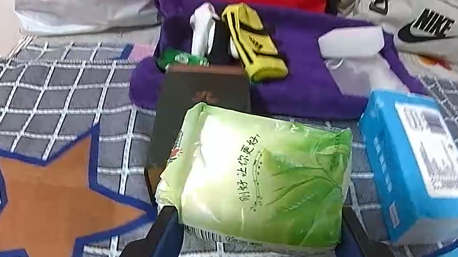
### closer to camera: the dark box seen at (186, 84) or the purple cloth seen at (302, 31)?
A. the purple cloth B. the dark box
B

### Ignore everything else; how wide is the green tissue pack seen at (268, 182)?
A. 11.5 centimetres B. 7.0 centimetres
B

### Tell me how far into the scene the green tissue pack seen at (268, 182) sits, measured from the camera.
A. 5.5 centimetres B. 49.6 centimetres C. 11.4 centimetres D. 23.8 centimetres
C

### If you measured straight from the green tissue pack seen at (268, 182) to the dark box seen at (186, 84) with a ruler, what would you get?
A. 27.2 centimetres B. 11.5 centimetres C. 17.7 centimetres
C

